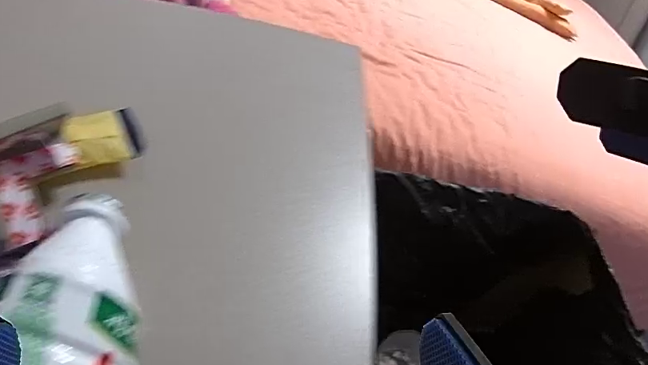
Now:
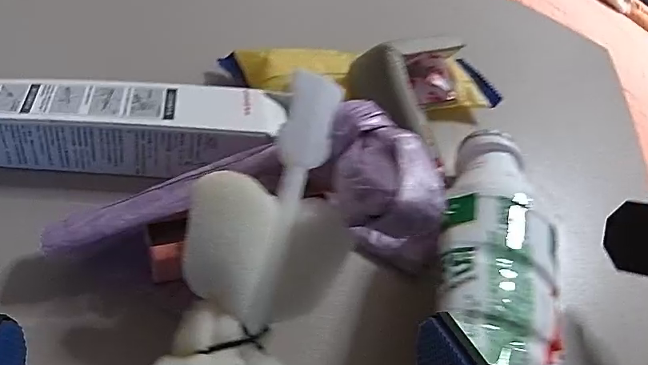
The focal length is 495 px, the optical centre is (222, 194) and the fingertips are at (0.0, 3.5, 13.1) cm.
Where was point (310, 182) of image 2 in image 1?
out of view
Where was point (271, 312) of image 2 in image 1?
out of view
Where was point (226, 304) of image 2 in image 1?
out of view
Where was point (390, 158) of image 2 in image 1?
out of view
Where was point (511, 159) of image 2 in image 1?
[97, 224]
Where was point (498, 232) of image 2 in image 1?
[18, 310]
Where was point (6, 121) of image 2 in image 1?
out of view
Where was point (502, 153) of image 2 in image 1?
[87, 219]
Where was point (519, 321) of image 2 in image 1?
out of view
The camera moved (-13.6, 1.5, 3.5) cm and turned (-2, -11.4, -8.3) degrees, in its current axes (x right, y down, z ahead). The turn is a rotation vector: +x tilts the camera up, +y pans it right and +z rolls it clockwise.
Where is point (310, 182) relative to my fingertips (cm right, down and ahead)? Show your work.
Same point in image 1: out of view, so can't triangulate
Depth ≈ 14.6 cm
Right of the camera = (x − centre x) × depth ÷ focal length = (310 − 222) × 14.6 ÷ 495 = 2.6 cm
Down from the camera = (y − centre y) × depth ÷ focal length = (182 − 194) × 14.6 ÷ 495 = -0.4 cm
Offset = (right, down, depth) − fingertips = (2.6, -0.4, 14.6) − (0.0, 3.5, 13.1) = (2.6, -3.9, 1.5) cm
If I closed now, would that point be between the fingertips? no
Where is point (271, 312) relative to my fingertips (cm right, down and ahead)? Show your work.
Same point in image 1: out of view, so can't triangulate
Depth ≈ 13.5 cm
Right of the camera = (x − centre x) × depth ÷ focal length = (271 − 222) × 13.5 ÷ 495 = 1.3 cm
Down from the camera = (y − centre y) × depth ÷ focal length = (312 − 194) × 13.5 ÷ 495 = 3.2 cm
Offset = (right, down, depth) − fingertips = (1.3, 3.2, 13.5) − (0.0, 3.5, 13.1) = (1.3, -0.3, 0.4) cm
If I closed now, would that point be between the fingertips? yes
